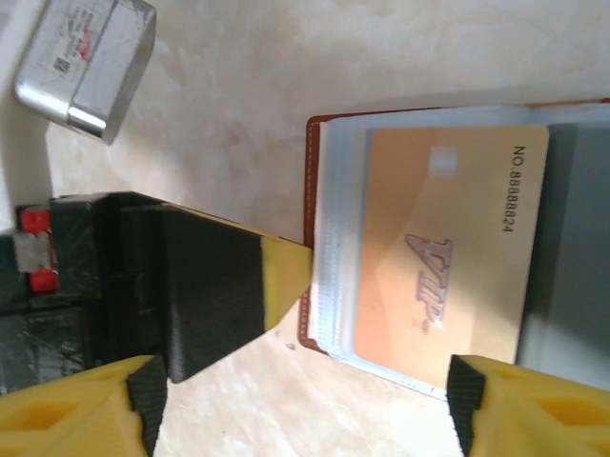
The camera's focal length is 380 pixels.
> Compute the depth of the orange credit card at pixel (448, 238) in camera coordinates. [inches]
4.6 in
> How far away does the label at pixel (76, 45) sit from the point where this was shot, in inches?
4.1 in
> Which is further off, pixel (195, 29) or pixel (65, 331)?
pixel (195, 29)
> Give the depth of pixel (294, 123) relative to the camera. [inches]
6.7 in
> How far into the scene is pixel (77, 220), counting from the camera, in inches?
3.6 in
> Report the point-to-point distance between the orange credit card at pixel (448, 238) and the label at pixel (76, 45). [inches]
4.8 in
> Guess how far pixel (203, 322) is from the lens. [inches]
4.8 in
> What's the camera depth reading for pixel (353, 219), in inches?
5.4 in
